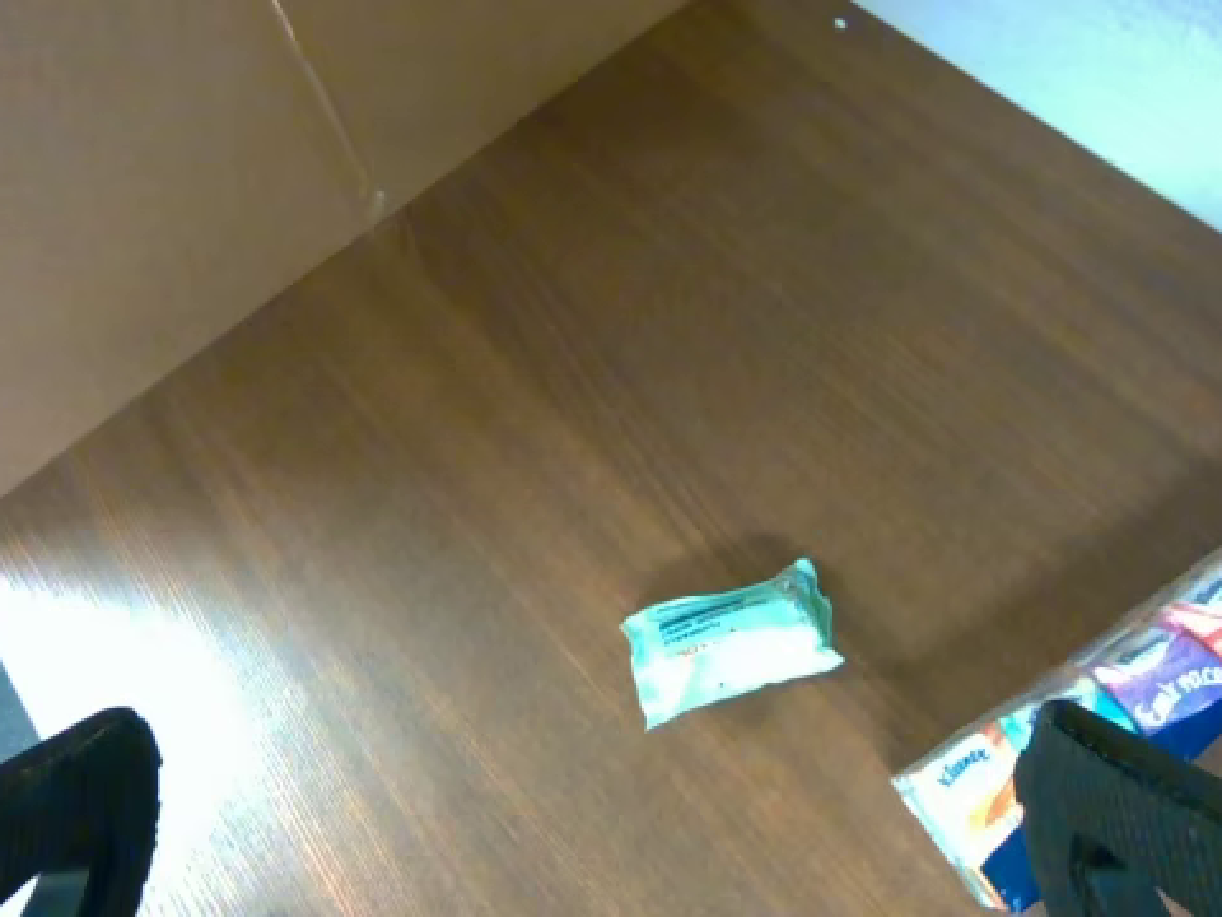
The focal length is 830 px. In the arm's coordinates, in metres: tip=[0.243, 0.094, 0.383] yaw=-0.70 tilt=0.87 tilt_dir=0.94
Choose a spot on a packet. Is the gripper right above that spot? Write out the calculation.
Packet: pixel (724, 645)
Spot straight below the gripper: (677, 809)
Gap right in the image ~ 0.028 m
Gap up in the image ~ 0.080 m
Image right, in the arm's axes = (cos(yaw), sin(yaw)) = (cos(-0.70), sin(-0.70)) = (0.765, -0.644)
Image up, in the arm's axes = (-sin(yaw), cos(yaw)) = (0.644, 0.765)
Move = gap right * image right + gap up * image up = 0.028 * (0.765, -0.644) + 0.080 * (0.644, 0.765) = (0.073, 0.043) m
New position = tip + move = (0.243, 0.094) + (0.073, 0.043) = (0.316, 0.137) m
Length of the move = sqrt(0.073**2 + 0.043**2) = 0.085 m
Lined up (within 0.02 m)? 0.085 >= 0.02, so no
